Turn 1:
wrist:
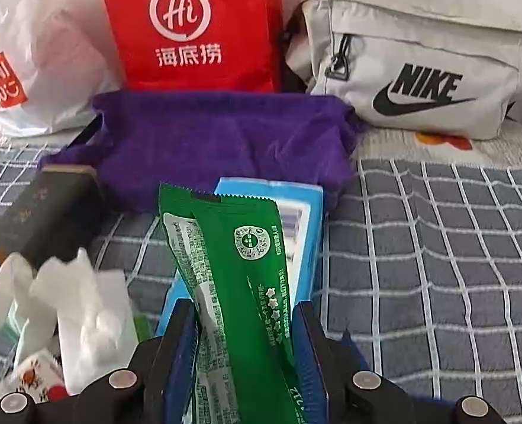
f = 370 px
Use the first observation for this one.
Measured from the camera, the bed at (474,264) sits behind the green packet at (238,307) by 18.7 centimetres.
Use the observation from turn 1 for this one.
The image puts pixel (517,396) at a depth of 20.1 centimetres.
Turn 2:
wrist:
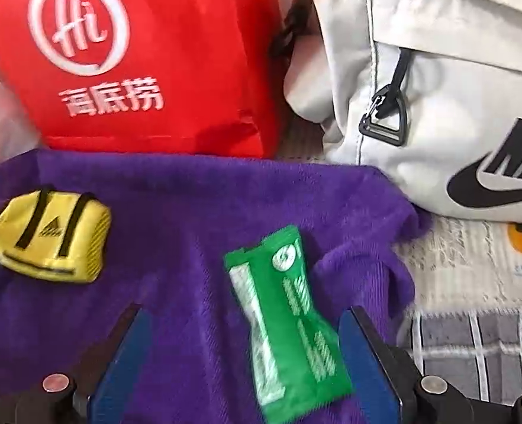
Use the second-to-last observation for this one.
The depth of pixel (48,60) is 41.6 centimetres.
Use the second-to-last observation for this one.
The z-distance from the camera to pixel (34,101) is 44.7 centimetres.
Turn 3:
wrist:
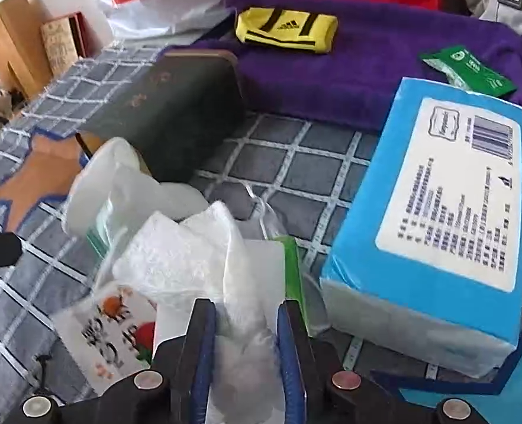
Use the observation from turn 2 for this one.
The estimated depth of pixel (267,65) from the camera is 25.9 centimetres.
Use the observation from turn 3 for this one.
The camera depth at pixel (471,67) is 28.6 centimetres.
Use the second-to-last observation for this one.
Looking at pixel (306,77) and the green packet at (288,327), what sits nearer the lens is the green packet at (288,327).
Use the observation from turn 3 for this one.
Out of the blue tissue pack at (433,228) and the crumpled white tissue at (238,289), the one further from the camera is the blue tissue pack.
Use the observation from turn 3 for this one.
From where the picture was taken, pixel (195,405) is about 7.3 centimetres away.
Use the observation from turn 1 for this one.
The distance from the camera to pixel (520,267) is 28.6 centimetres.
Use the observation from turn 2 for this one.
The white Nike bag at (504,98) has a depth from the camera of 17.7 centimetres.
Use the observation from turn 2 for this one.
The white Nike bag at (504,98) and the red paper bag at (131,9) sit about 23.6 centimetres from each other.
